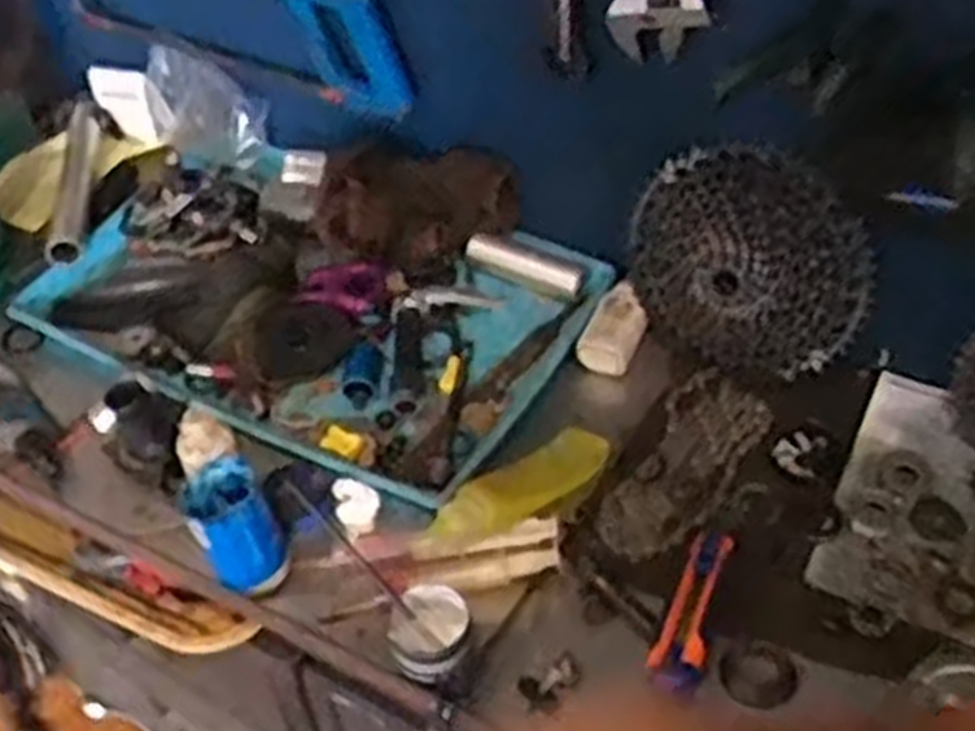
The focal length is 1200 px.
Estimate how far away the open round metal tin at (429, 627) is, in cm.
79.9
